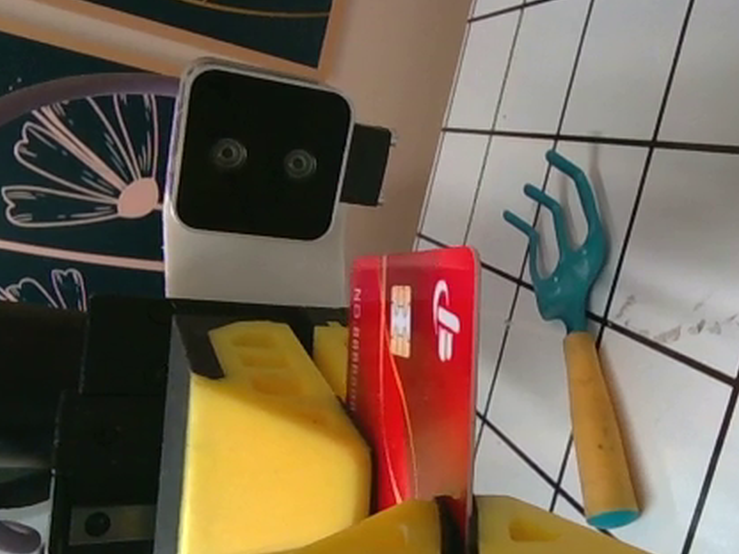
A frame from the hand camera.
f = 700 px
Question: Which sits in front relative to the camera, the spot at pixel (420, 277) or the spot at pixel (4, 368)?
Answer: spot at pixel (420, 277)

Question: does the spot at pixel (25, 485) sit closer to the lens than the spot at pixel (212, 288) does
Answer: no

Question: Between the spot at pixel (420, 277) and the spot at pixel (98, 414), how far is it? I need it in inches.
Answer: 4.3

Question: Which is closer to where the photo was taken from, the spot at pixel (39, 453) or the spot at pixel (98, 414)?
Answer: spot at pixel (98, 414)

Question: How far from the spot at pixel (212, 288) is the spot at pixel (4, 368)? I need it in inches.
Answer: 3.4

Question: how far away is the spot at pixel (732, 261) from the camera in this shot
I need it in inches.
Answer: 11.7

